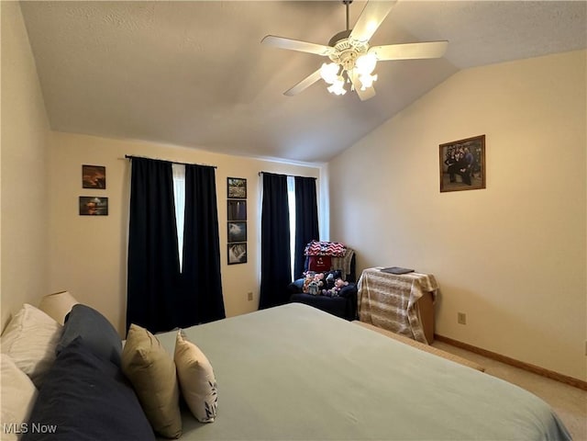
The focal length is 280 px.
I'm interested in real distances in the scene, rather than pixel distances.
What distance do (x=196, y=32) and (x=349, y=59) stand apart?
1.11m

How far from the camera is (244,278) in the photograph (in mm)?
3984

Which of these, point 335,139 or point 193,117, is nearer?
point 193,117

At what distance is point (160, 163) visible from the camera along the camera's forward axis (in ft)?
10.9

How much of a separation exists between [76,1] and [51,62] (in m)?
0.63

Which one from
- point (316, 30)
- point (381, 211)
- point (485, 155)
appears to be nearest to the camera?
point (316, 30)

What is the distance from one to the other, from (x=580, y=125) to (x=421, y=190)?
1.40 metres

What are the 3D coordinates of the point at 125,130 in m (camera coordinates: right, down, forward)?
(-1.78, -0.94, 3.00)

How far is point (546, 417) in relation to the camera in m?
1.12

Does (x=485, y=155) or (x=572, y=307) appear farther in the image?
(x=485, y=155)

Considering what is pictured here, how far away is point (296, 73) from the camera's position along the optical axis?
101 inches

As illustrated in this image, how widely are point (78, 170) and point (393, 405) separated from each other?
3.43m

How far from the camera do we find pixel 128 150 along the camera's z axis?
3.19 meters

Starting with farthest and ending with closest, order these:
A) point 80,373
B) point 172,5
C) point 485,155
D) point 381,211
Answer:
1. point 381,211
2. point 485,155
3. point 172,5
4. point 80,373

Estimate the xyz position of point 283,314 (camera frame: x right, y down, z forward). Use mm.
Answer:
(-77, 750, 2266)

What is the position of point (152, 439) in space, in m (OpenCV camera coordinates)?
(-0.44, 0.68, 0.88)

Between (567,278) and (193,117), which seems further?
(193,117)

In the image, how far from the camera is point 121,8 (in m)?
1.75

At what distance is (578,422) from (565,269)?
1101 millimetres

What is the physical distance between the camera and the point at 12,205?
1396 mm

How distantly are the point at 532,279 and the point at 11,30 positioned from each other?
399 cm

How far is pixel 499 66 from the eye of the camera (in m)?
2.68

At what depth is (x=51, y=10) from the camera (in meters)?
1.69
